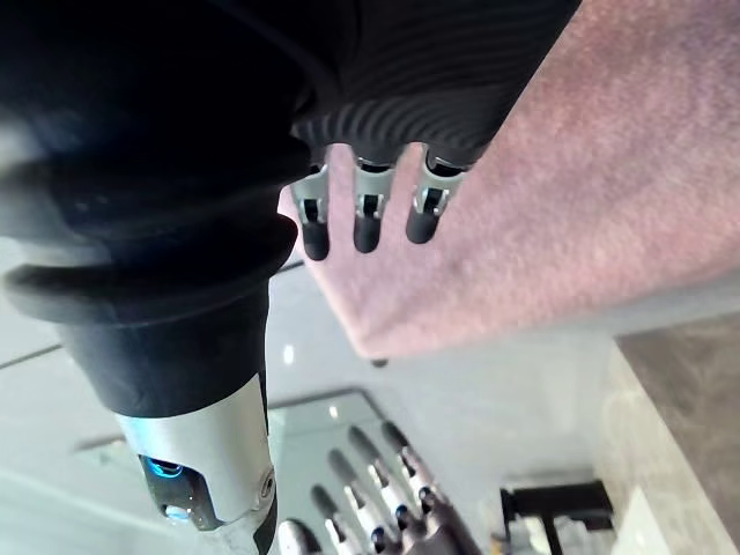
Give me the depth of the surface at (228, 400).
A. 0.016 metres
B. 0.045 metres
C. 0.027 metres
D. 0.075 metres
D
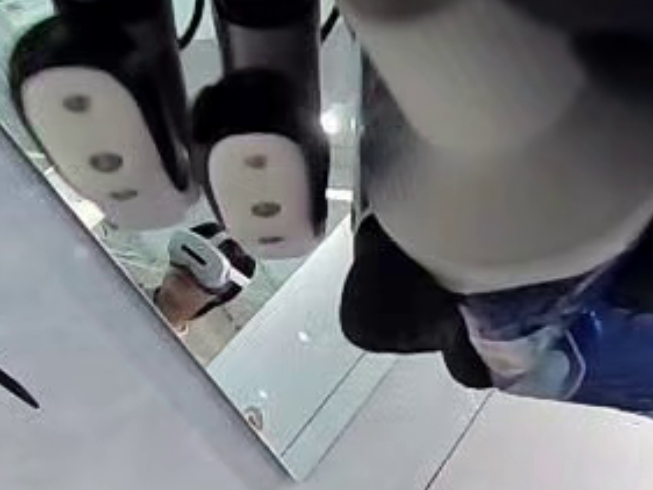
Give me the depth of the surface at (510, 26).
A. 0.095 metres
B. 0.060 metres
B
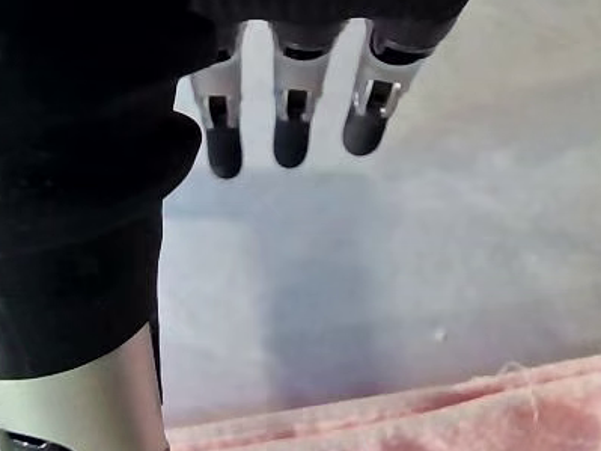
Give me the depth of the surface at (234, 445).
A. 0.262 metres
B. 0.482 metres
A
